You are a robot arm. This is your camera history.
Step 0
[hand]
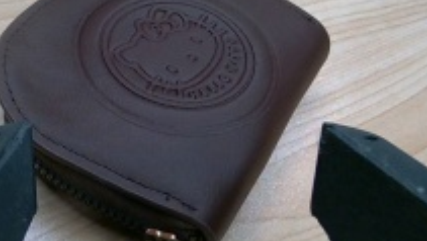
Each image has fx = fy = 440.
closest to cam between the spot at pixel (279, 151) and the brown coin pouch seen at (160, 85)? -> the brown coin pouch seen at (160, 85)
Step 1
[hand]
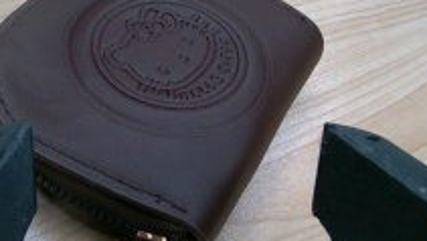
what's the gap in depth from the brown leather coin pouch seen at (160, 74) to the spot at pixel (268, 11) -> 1.3in
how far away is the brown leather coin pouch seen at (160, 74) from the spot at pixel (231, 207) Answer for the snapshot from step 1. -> 1.7in
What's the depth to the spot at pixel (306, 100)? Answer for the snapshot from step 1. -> 7.2in
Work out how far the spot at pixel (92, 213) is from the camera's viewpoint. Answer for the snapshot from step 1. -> 4.5in
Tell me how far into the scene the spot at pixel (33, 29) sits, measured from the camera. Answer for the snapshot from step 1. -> 5.0in
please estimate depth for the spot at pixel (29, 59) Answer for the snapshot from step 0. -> 4.7in
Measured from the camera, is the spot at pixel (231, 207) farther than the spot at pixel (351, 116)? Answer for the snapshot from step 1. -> no
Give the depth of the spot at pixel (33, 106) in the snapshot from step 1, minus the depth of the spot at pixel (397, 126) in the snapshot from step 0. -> -3.1in
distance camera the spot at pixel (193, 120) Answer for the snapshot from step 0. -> 5.0in
